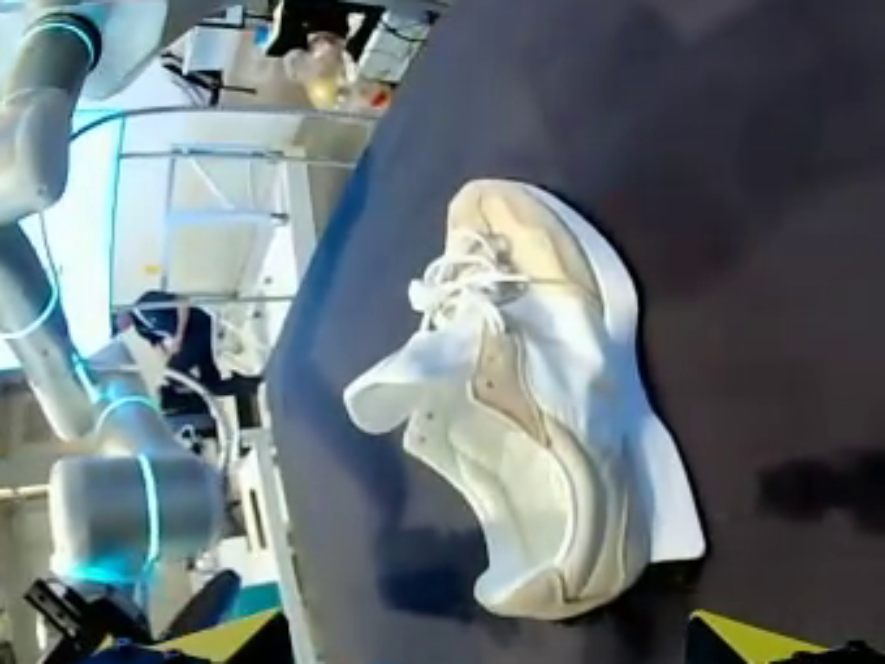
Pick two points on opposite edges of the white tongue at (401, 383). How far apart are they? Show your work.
Physical size ≈ 7.7 cm
Opposite edges: (349, 416), (477, 336)
Apparent size = √((477 − 349)² + (416 − 336)²) = 151 px
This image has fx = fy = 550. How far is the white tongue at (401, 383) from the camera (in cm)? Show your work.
Depth = focal length × physical size / apparent size = 550 × 7.7 / 151 = 28.0 cm
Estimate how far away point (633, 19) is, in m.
0.278
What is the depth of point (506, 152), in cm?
40.0
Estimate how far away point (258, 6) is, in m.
2.071
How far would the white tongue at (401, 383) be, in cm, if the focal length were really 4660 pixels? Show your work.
Depth = focal length × physical size / apparent size = 4660 × 7.7 / 151 = 237.6 cm
